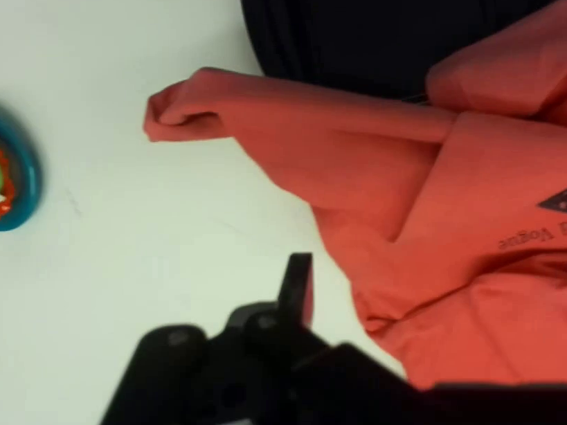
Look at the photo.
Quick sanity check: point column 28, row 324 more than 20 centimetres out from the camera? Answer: Yes.
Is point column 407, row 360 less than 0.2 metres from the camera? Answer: No.
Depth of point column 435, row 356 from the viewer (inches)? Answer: 12.6 inches.
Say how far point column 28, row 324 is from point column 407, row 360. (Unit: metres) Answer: 0.319 metres.
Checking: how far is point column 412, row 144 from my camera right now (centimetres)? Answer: 25.3 centimetres.
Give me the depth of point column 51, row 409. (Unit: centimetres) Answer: 47.8 centimetres.
